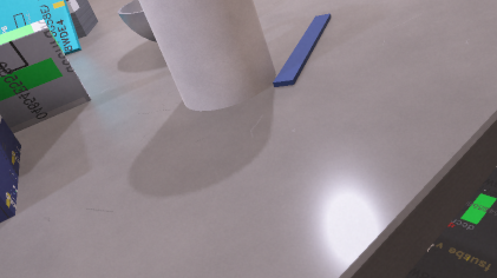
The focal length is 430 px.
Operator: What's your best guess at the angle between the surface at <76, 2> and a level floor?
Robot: Around 89°
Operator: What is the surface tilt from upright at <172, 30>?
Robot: Around 0°
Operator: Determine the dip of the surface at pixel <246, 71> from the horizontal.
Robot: Around 90°
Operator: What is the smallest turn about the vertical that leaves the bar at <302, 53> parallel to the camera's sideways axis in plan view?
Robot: Around 69°
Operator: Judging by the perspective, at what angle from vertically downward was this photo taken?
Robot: Around 62°
